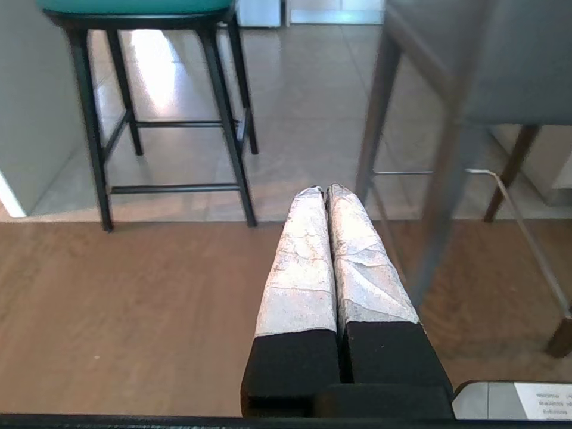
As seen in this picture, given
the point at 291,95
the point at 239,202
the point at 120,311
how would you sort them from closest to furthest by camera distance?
the point at 120,311 < the point at 239,202 < the point at 291,95

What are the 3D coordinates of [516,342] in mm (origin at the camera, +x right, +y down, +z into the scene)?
(504, 280, 837)

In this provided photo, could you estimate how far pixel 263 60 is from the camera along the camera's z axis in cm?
204.5

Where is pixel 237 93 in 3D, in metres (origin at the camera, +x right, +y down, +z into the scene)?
(-0.217, -0.540, 1.748)

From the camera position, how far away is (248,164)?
4.399 feet

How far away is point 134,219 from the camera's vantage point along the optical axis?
3.693ft

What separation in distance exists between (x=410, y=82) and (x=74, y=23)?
1.49 m

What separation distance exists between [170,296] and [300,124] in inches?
34.83

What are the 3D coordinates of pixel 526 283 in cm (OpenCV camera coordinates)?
(59.8, 17.3, 95.4)

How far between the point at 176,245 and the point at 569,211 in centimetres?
116.1

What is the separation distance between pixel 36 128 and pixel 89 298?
0.59 m

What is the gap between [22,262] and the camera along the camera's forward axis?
1.00 m

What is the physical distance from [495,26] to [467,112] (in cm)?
9.6

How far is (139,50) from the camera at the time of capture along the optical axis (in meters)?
2.14

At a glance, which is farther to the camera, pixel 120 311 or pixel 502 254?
pixel 502 254

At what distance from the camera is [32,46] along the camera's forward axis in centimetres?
114.9

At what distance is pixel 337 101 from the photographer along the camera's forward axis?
1683mm

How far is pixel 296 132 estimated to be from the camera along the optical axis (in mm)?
1498

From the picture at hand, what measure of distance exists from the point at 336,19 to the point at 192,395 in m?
2.38

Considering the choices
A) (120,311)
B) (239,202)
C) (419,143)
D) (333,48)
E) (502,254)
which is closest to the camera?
(120,311)

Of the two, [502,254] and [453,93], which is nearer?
[453,93]

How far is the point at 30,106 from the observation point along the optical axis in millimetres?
1134

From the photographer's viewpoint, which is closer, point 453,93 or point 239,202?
point 453,93
